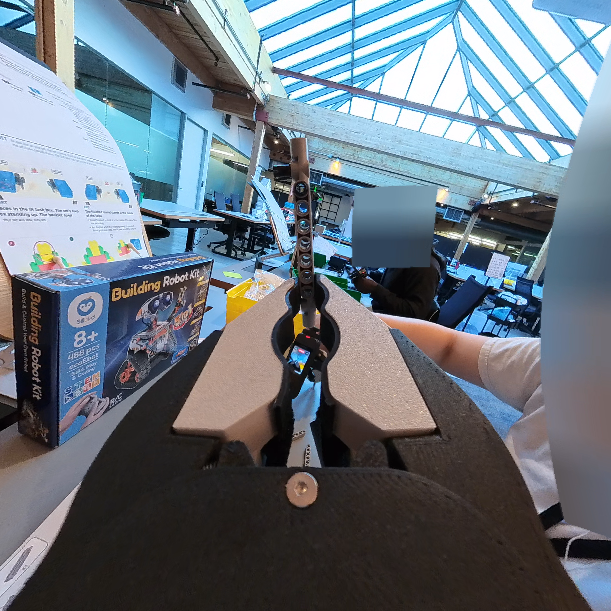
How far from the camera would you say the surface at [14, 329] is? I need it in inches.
12.3
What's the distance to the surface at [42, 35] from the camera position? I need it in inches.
85.7
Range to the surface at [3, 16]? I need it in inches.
113.5
